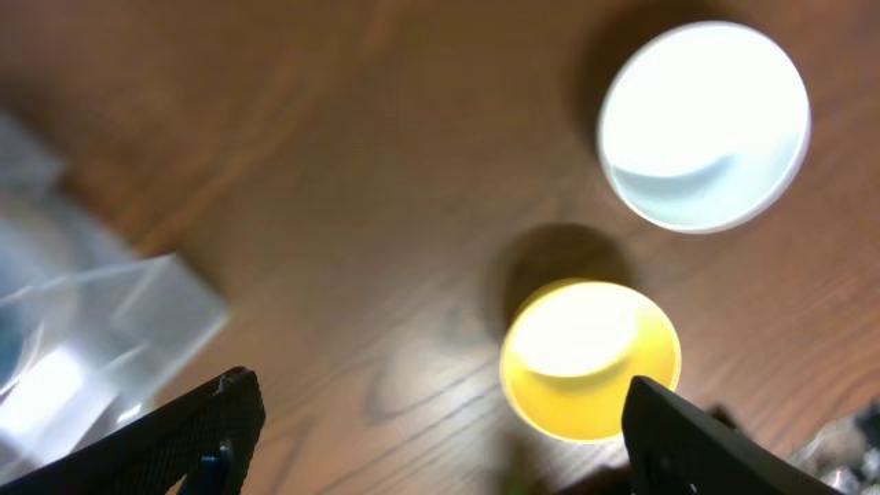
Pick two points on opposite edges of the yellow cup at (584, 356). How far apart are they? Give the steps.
Actual span ≈ 12.0 cm
Edge pixels: (517, 412), (652, 301)
Apparent span = √((652 - 517)² + (412 - 301)²) = 175 px
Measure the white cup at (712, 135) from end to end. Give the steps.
Actual span ≈ 12.7 cm
Edge pixels: (633, 56), (775, 198)
Apparent span = √((775 - 633)² + (198 - 56)²) = 201 px
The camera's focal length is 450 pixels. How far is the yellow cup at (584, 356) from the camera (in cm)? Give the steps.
Depth = focal length · actual span / apparent span = 450 · 12.0 / 175 = 30.9 cm
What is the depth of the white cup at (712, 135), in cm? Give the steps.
Depth = focal length · actual span / apparent span = 450 · 12.7 / 201 = 28.4 cm
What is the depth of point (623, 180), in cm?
31.1
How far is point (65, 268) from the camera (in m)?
0.334
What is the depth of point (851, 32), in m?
0.286
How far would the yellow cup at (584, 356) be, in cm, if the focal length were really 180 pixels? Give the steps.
Depth = focal length · actual span / apparent span = 180 · 12.0 / 175 = 12.3 cm
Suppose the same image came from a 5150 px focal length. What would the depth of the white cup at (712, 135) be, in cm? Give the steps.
Depth = focal length · actual span / apparent span = 5150 · 12.7 / 201 = 325.4 cm
